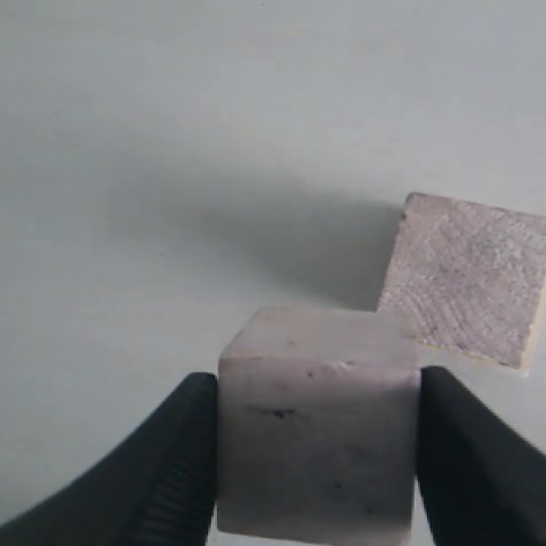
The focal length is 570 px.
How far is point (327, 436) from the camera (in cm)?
9.2
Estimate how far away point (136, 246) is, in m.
0.446
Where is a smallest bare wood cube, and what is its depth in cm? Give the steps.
Location: (320, 383)
Opposite edges: (220, 423), (414, 434)
Size in pixels = sqrt((414 - 220)^2 + (434 - 423)^2) = 194 px
Physical size: about 3.7 cm
Distance from the camera = focal length * physical size / size in pixels = 570 * 3.7 / 194 = 10.9 cm
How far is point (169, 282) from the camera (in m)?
0.437
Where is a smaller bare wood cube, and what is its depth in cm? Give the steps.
Location: (471, 268)
Opposite edges: (450, 349), (488, 207)
Size in pixels = sqrt((488 - 450)^2 + (349 - 207)^2) = 147 px
Physical size: about 4.8 cm
Distance from the camera = focal length * physical size / size in pixels = 570 * 4.8 / 147 = 18.6 cm
